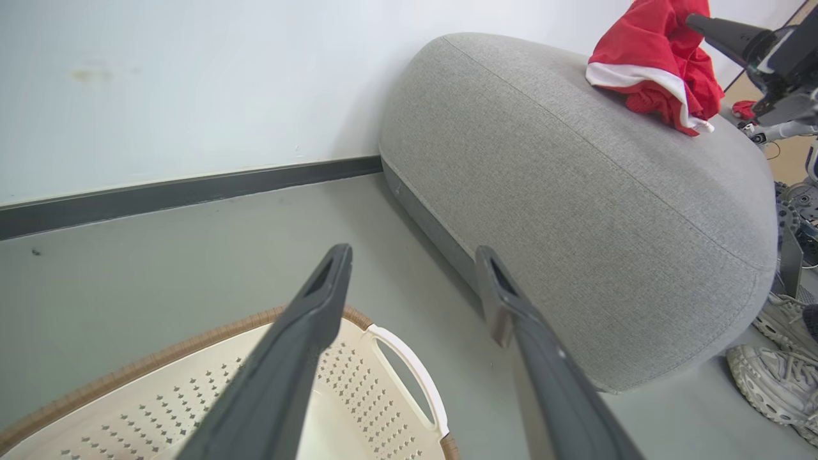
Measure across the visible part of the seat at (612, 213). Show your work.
True size ≈ 50.3 cm
Endpoints: (417, 54), (747, 324)
Apparent size = sqrt((747 - 417)^2 + (324 - 54)^2) = 426 px
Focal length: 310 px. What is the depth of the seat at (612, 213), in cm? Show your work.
Depth = focal length * true size / apparent size = 310 * 50.3 / 426 = 36.6 cm
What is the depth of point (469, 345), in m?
0.485
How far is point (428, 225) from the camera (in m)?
0.505
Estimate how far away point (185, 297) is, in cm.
37.6
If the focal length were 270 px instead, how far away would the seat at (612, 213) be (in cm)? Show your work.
Depth = focal length * true size / apparent size = 270 * 50.3 / 426 = 31.9 cm
